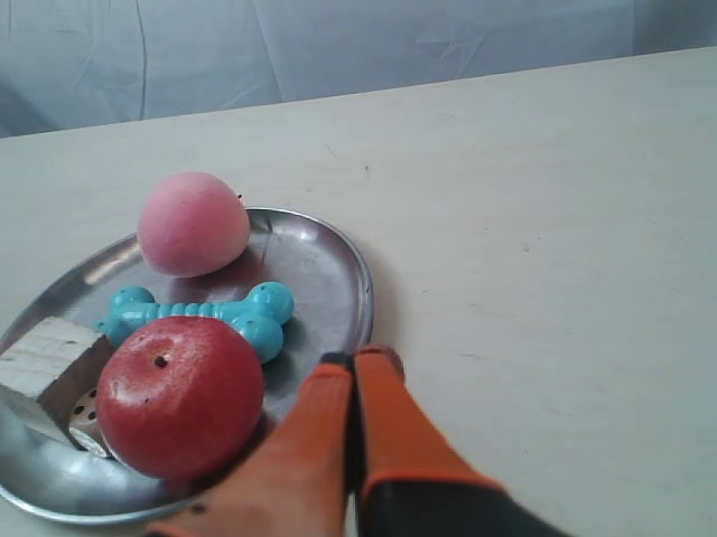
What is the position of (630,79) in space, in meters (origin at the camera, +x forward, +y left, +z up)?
(0.565, -0.277, 0.169)

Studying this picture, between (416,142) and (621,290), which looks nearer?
(621,290)

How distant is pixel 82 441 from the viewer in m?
0.30

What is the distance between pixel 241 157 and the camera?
0.59m

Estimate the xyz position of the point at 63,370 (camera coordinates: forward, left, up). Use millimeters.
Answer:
(285, 150, -64)

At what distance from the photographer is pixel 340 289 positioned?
39.3cm

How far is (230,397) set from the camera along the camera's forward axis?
0.26 metres

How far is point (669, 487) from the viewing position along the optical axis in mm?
251

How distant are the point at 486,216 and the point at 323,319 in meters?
0.15

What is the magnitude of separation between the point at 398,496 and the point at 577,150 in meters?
0.47

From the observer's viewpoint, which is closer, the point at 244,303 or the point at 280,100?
the point at 244,303

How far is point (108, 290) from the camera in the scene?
439 millimetres

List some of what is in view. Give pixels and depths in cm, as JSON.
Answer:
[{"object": "ball", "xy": [192, 225], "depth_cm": 37.5}, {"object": "apple", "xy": [180, 394], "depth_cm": 24.4}]

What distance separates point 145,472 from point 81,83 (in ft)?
2.49

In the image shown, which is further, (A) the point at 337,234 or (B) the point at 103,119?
(B) the point at 103,119

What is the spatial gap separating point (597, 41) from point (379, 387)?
734 millimetres

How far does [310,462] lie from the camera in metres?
0.07

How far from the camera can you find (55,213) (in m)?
0.56
